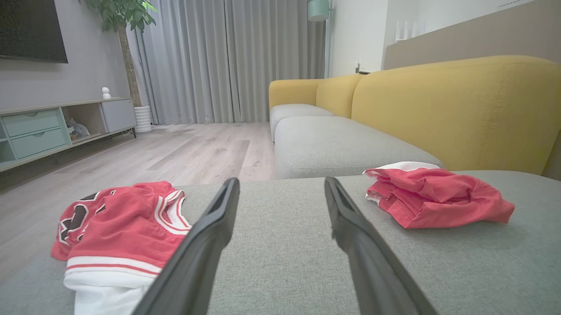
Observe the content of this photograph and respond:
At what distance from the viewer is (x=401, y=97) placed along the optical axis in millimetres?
1052

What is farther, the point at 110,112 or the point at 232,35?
the point at 232,35

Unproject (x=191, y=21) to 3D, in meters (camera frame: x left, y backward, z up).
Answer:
(1.356, -3.176, 2.220)

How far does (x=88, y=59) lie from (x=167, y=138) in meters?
1.204

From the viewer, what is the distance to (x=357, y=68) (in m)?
2.261

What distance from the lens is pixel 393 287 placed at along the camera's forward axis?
5.7 centimetres

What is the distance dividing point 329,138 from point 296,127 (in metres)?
0.321

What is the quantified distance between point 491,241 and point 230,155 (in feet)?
6.026

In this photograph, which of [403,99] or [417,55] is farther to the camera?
[417,55]

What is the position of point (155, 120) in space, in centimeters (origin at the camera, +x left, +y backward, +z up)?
(212.6, -359.7, 80.0)

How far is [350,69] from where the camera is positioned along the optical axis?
2.465m

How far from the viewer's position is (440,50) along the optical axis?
1168mm

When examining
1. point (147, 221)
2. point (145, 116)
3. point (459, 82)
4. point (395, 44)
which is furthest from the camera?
point (145, 116)

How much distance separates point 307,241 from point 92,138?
2531 mm

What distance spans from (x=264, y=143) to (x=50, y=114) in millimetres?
1772

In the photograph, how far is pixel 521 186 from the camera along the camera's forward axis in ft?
1.397

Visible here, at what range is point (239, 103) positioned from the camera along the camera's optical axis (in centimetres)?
361.9

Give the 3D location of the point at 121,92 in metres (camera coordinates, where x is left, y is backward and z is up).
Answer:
(2.170, -2.852, 1.027)

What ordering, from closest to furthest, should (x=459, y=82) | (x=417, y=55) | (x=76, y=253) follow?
1. (x=76, y=253)
2. (x=459, y=82)
3. (x=417, y=55)

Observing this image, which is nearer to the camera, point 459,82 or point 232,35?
point 459,82

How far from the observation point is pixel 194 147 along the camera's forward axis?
2217mm

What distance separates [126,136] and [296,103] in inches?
89.25

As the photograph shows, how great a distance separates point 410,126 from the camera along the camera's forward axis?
97.2 centimetres
